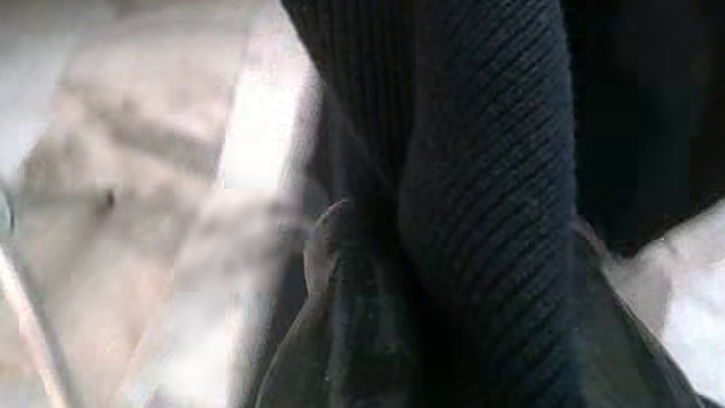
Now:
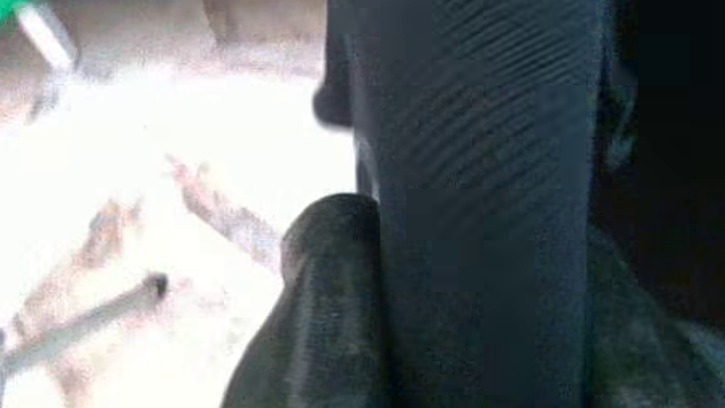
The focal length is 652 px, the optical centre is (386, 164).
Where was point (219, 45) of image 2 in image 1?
[120, 15]
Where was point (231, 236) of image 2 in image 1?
[164, 155]
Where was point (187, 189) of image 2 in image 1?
[114, 125]
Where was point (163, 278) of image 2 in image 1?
[109, 193]
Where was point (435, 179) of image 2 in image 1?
moved
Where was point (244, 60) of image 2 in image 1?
[146, 21]
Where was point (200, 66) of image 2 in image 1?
[104, 31]
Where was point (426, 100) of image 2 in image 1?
moved
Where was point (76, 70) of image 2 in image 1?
out of view
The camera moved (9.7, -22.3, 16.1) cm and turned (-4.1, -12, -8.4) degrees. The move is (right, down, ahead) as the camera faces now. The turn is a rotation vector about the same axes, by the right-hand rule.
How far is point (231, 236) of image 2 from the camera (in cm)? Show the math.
In image 1: (164, 155)
Lens distortion: small
Corrected for the turn = (164, 155) rotated by (4.1, 12, 8.4) degrees = (314, 88)
Shift in y = 88 - 236 = -148 px
Pixels from centre = 88 - 164 = -76 px
Depth = (focal length × move down - pixels from centre × move ahead) / shift = (652 × (-22.3) - (-76) × 16.1) / (-148) = (-14539.6 - (-1223.6)) / (-148) = -13316 / (-148) = 90.0 cm
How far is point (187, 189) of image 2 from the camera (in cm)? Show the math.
In image 1: (114, 125)
Lens distortion: small
Corrected for the turn = (114, 125) rotated by (4.1, 12, 8.4) degrees = (273, 54)
Shift in y = 54 - 189 = -135 px
Pixels from centre = 54 - 164 = -110 px
Depth = (focal length × move down - pixels from centre × move ahead) / shift = (652 × (-22.3) - (-110) × 16.1) / (-135) = (-14539.6 - (-1771)) / (-135) = -12768.6 / (-135) = 94.6 cm
